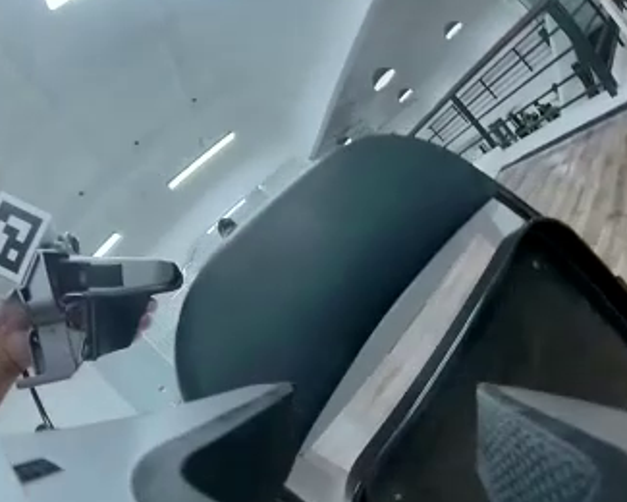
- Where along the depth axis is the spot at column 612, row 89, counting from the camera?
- 1282 millimeters
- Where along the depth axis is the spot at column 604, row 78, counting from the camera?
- 1283 millimeters
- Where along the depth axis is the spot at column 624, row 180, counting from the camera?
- 913 millimeters
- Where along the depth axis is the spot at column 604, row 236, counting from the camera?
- 863 millimeters
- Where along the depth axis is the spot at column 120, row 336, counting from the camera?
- 283 millimeters
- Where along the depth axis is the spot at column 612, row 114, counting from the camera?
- 1299 millimeters
